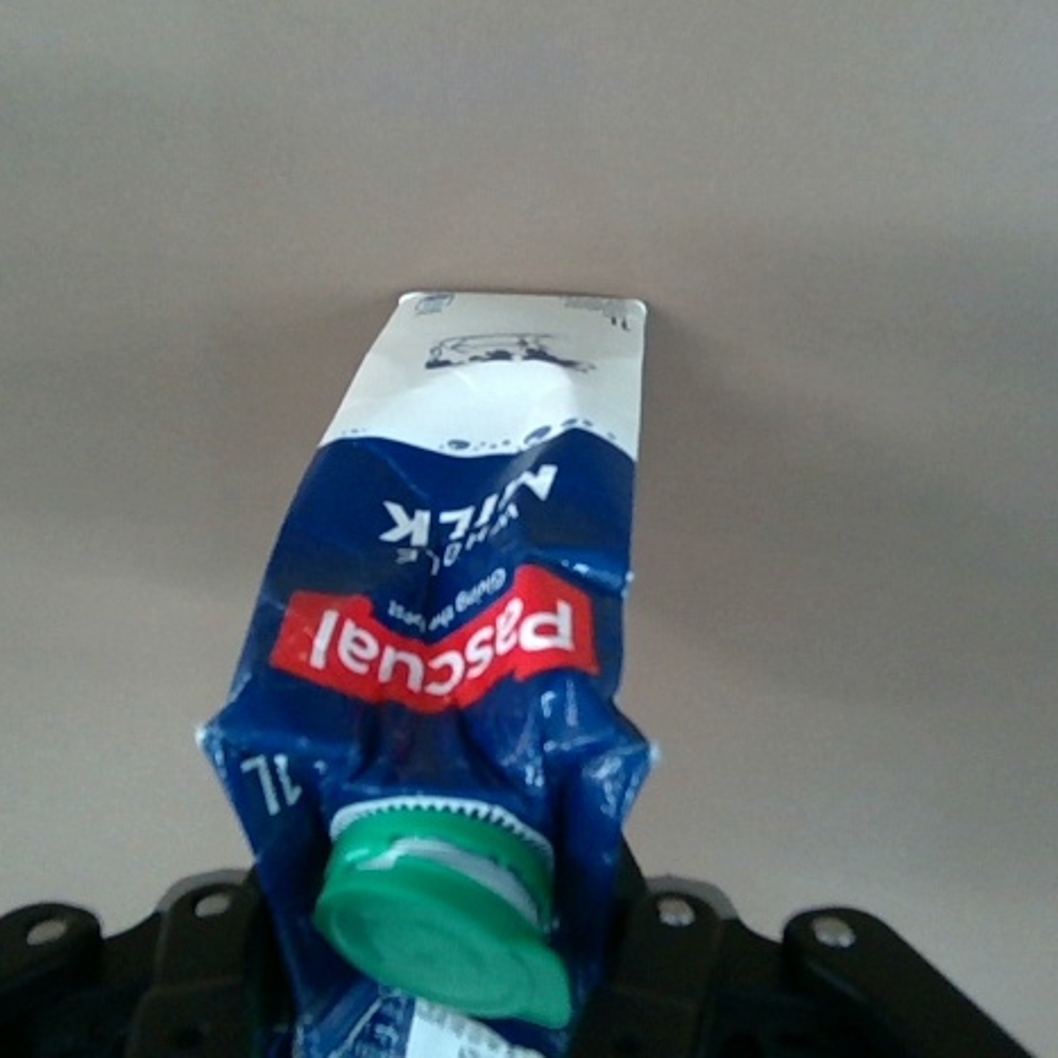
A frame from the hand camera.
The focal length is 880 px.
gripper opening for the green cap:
0.028m
